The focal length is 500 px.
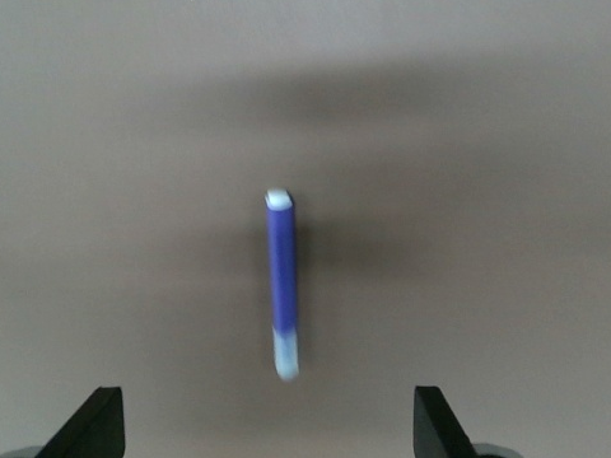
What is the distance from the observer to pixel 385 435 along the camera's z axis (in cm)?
37.5

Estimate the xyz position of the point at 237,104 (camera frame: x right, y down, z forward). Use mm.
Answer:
(-39, -71, 281)

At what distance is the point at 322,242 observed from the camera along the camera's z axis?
0.313 metres

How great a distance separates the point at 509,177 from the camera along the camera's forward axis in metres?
0.286

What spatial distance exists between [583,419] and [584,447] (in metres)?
0.027

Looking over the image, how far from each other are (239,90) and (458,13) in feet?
0.408

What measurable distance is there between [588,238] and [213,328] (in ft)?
0.817

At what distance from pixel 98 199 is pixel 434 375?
0.840 feet

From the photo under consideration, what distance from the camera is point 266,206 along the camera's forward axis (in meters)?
0.298

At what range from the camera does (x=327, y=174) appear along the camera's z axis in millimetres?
294

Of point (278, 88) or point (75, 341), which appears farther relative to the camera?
point (75, 341)

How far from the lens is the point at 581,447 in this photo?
0.363 metres

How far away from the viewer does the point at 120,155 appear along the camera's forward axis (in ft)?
0.985

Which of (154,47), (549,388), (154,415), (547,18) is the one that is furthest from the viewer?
(154,415)

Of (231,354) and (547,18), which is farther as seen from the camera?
(231,354)

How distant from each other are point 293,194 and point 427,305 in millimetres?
115

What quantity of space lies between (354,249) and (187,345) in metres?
0.141

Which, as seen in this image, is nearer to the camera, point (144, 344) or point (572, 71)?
point (572, 71)

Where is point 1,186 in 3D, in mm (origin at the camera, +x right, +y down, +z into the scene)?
(-197, -28, 316)

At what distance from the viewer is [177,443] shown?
0.396 metres

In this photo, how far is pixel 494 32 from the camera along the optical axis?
0.835ft

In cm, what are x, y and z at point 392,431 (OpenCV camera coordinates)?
(6.5, 15.1, 37.2)

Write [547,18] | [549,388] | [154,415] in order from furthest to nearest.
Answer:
[154,415], [549,388], [547,18]
